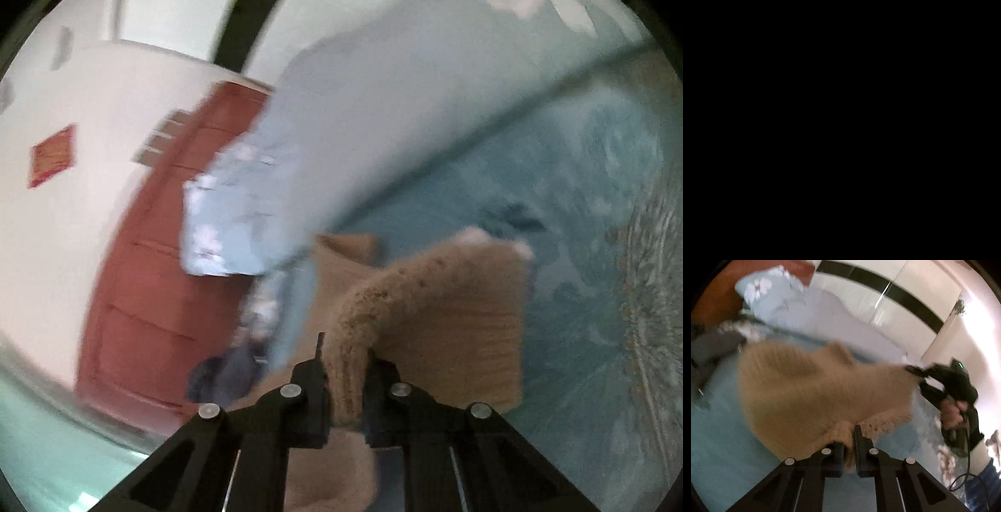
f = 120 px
Question: I need to know if the spot at <907, 346> is closer than 1m to the camera.
Answer: no

Question: I'd like to know how much farther the spot at <873, 312> is than the spot at <792, 332> from where the camera is.
Answer: 0.89m

Question: Would you say the spot at <921, 343> is behind the spot at <806, 329>, depth-wise, from the camera's view?
Answer: yes

Question: Tell me how far into the scene the spot at <916, 317> sits, measured from the camera.
Answer: 1.21m

